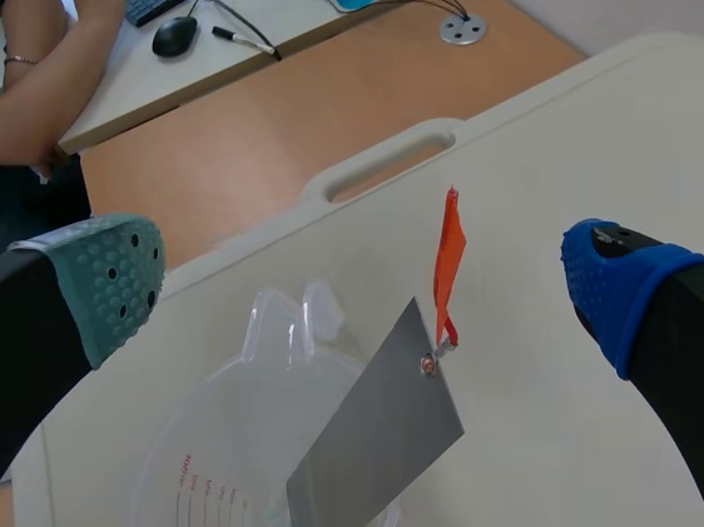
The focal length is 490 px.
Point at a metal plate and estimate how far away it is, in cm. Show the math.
Location: (457, 31)
Opposite edges: (440, 30), (486, 30)
Size in the image = 486 - 440 = 46 px
Real size ≈ 7.2 cm
Depth = focal length * real size / size in the image = 490 * 7.2 / 46 = 76.7 cm
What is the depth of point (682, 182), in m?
0.306
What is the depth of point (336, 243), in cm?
31.2
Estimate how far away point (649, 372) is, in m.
0.089
